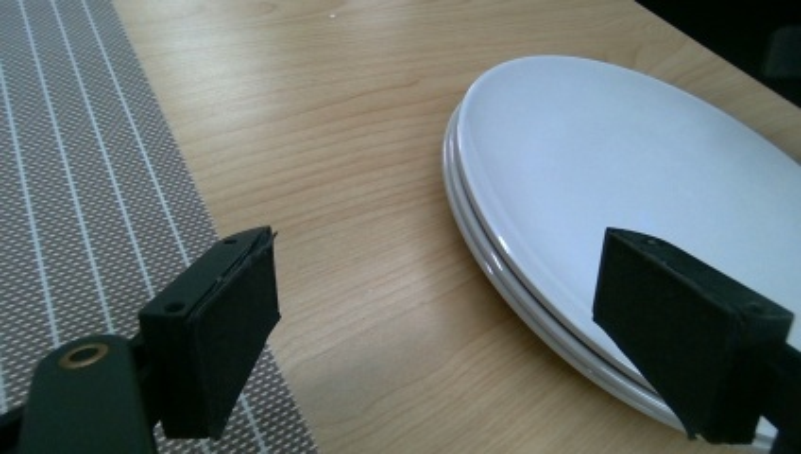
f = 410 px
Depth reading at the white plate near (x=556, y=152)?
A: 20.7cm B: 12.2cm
A
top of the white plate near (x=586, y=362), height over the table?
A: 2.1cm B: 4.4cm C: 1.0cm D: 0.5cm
A
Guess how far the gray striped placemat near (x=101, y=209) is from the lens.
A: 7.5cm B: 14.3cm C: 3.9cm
B
